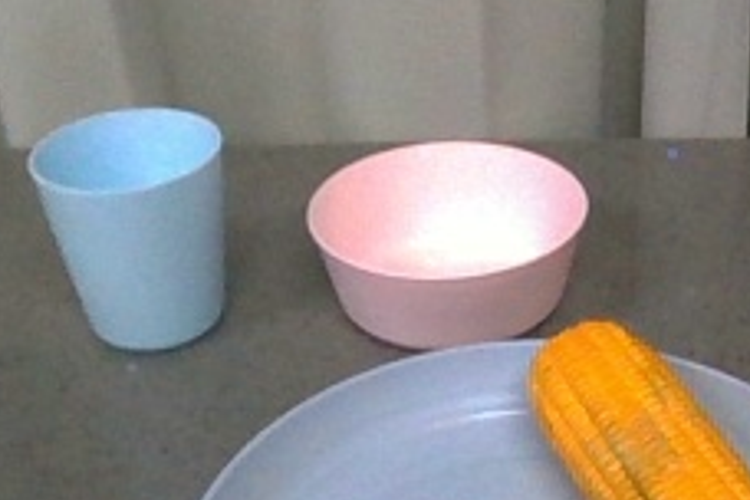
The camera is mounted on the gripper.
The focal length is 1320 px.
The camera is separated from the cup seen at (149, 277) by 52.8 cm.
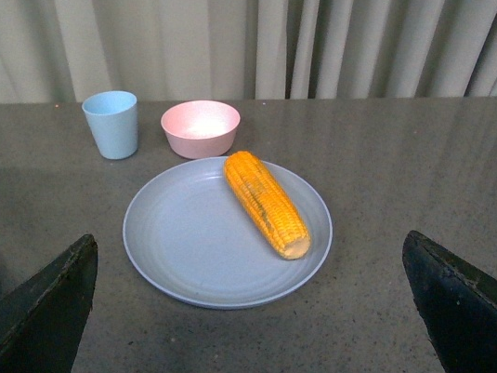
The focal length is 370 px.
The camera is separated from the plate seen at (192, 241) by 41.0 cm.
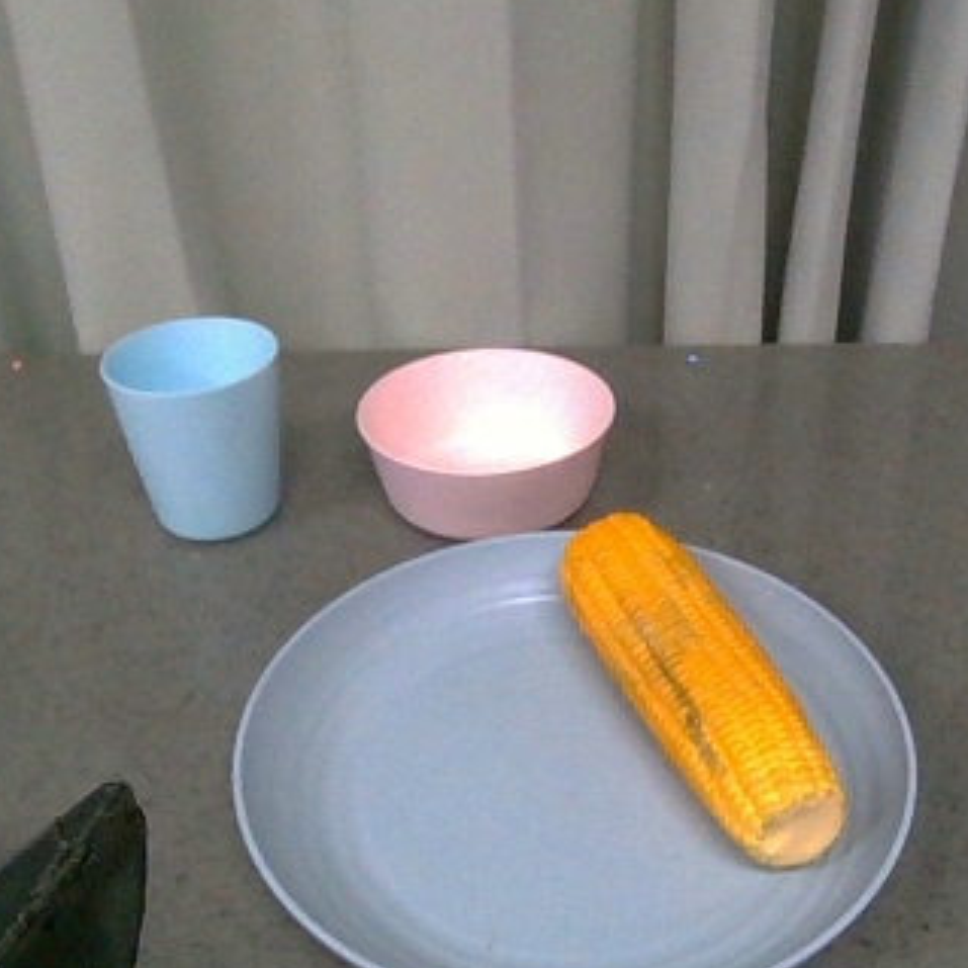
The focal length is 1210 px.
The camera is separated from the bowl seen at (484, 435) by 60.9 cm.
